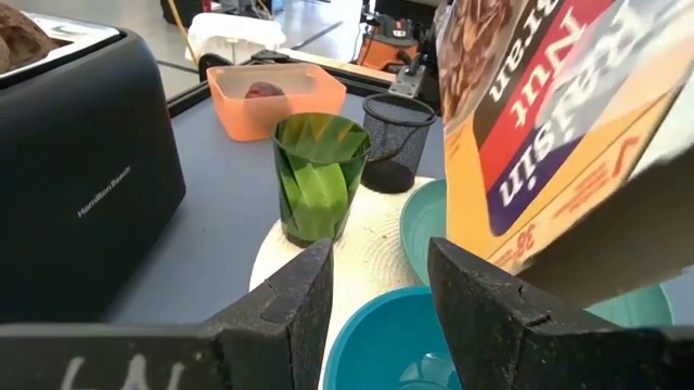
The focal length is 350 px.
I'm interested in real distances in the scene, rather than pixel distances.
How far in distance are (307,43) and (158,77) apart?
11.340ft

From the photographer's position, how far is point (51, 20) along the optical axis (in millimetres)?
261

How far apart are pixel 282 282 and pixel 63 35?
0.279 metres

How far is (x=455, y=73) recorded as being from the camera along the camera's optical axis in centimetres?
25.1

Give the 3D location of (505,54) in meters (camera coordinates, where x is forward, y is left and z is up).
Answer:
(0.186, -0.083, 0.077)

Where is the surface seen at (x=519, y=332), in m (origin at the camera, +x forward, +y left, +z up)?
(0.060, -0.029, -0.023)

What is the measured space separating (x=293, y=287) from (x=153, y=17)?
442.4 cm

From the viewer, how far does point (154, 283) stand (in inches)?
11.78

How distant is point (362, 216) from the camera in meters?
0.409

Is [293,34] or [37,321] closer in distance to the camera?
[37,321]

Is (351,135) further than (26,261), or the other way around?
(351,135)

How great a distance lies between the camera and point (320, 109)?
523 mm

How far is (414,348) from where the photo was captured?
0.262 metres

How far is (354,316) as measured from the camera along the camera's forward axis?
0.240m

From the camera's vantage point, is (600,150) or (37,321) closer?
(600,150)

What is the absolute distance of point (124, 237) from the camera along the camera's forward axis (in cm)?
26.8

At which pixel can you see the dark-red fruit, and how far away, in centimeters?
(260,92), 50.1 centimeters

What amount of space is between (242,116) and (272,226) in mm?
182

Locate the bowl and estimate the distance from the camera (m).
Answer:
[392,347], 0.257 m

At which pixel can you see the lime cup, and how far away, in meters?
(320, 172), 0.294 meters

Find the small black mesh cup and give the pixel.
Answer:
(395, 138)
